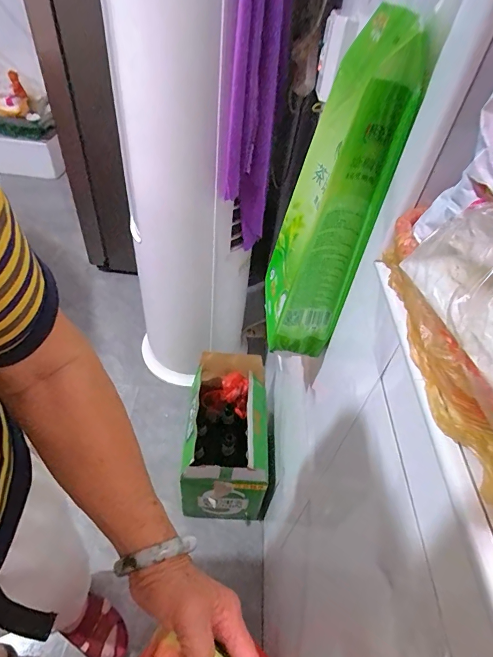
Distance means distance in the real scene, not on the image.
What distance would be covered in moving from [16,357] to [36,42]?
1235 mm

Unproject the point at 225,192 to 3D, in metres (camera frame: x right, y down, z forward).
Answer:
(-0.050, -0.317, 0.895)

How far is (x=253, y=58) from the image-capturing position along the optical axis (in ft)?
2.188

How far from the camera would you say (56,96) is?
1217mm

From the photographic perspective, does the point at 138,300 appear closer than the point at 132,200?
No

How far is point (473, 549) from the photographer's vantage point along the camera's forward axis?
7.73 inches

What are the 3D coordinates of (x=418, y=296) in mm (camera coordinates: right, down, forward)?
(113, -21, 247)

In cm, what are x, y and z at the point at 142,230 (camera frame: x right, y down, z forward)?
(-29.2, -27.3, 106.2)

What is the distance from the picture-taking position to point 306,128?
2.856 ft

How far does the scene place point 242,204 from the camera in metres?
0.918

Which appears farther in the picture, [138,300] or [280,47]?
[138,300]

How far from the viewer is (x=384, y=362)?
35.0 cm

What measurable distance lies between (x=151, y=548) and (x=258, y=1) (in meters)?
0.758

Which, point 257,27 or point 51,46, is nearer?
point 257,27

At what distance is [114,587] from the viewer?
100.1 cm

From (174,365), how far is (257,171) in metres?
0.819

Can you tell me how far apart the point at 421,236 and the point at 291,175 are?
85.4 cm

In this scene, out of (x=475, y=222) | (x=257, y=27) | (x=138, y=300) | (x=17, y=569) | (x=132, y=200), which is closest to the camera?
(x=475, y=222)

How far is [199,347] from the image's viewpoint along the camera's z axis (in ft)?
4.159

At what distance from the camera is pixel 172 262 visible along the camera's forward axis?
108.2 cm

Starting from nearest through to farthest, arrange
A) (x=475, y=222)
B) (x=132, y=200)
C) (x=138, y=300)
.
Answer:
(x=475, y=222), (x=132, y=200), (x=138, y=300)

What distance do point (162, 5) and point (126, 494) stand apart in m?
0.789

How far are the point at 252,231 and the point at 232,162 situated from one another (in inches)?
7.85
